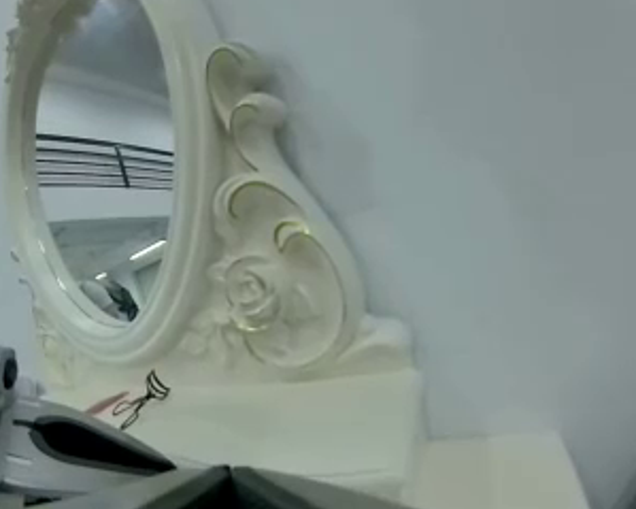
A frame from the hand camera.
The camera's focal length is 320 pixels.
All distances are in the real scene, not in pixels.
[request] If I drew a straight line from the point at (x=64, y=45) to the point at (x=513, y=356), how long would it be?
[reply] The estimated distance from the point at (x=513, y=356) to the point at (x=64, y=45) is 31.0 inches.
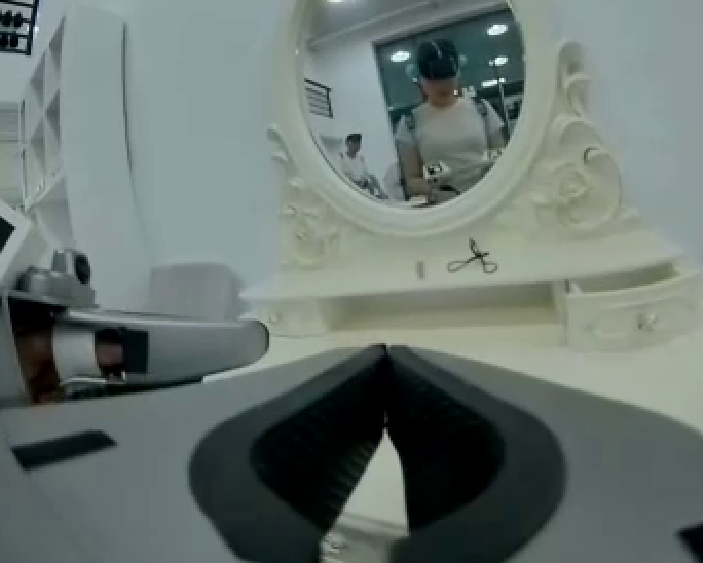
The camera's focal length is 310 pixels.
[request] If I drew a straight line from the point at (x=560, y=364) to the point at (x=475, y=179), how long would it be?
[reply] The estimated distance from the point at (x=475, y=179) to the point at (x=560, y=364) is 12.8 inches.
